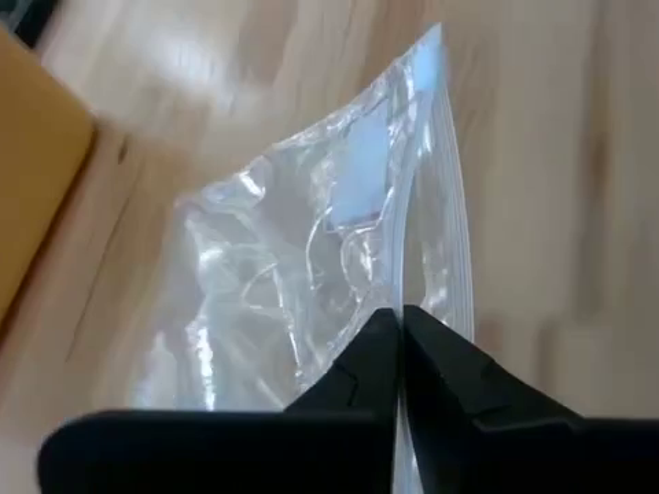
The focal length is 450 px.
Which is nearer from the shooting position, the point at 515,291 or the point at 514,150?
the point at 515,291

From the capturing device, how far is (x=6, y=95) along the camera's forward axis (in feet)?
0.891

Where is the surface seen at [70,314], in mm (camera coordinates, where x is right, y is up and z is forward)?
(-154, -41, 271)

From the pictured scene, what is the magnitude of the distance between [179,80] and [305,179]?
0.497 ft

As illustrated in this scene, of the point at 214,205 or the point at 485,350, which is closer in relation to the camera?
the point at 485,350

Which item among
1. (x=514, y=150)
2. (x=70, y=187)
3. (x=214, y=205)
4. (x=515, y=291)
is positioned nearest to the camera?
(x=515, y=291)

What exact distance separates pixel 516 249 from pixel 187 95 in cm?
23.9

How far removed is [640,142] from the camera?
0.527ft

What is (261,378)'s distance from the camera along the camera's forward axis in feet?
0.643

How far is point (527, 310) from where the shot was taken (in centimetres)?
15.7

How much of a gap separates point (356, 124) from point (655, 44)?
5.17 inches

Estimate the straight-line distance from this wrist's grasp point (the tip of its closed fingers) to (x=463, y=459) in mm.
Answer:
50

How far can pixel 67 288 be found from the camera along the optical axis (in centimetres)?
28.2

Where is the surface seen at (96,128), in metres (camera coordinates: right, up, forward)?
(-0.174, 0.089, 0.340)

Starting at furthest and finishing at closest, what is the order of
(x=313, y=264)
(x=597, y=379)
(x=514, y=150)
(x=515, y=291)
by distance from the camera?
(x=313, y=264)
(x=514, y=150)
(x=515, y=291)
(x=597, y=379)

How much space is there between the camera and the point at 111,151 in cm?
31.9

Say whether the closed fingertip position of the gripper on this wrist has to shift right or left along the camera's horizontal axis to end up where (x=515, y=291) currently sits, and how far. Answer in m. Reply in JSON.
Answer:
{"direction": "right", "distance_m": 0.053}

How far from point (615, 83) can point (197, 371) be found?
22.2 centimetres

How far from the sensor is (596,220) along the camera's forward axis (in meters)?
0.157

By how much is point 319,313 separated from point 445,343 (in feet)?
0.382

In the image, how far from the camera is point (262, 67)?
0.914 feet

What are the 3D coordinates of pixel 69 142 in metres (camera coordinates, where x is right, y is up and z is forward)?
(-0.178, 0.072, 0.312)

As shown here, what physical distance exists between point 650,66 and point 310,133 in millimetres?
154

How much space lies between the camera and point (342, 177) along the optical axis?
0.713 ft

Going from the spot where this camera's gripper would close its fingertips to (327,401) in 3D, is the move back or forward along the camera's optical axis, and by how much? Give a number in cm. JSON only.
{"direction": "back", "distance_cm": 4.7}

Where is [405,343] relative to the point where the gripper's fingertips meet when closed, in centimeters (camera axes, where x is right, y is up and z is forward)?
(-0.1, 0.1, -2.1)
